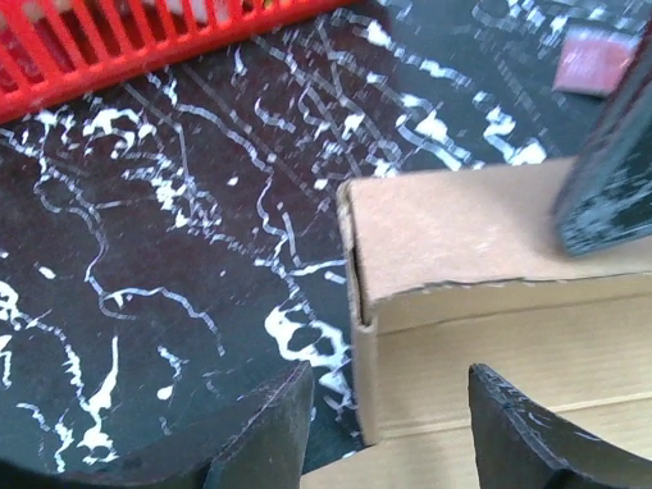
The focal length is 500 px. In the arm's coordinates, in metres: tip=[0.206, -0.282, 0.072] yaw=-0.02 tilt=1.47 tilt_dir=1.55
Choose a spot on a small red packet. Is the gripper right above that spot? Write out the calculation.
Small red packet: at (594, 58)
Spot straight below the gripper: (384, 425)
Gap right in the picture ≈ 0.140 m
Gap up in the picture ≈ 0.269 m
Picture right, in the arm's axes = (cos(yaw), sin(yaw)) = (cos(-0.02), sin(-0.02)) = (1.000, -0.020)
Picture up, in the arm's axes = (-sin(yaw), cos(yaw)) = (0.020, 1.000)
Move = gap right * picture right + gap up * picture up = 0.140 * (1.000, -0.020) + 0.269 * (0.020, 1.000) = (0.145, 0.266) m
Goal = tip + move = (0.206, -0.282) + (0.145, 0.266) = (0.351, -0.016) m
Length of the move = sqrt(0.145^2 + 0.266^2) = 0.303 m
Lined up (within 0.02 m)? 0.303 >= 0.02, so no
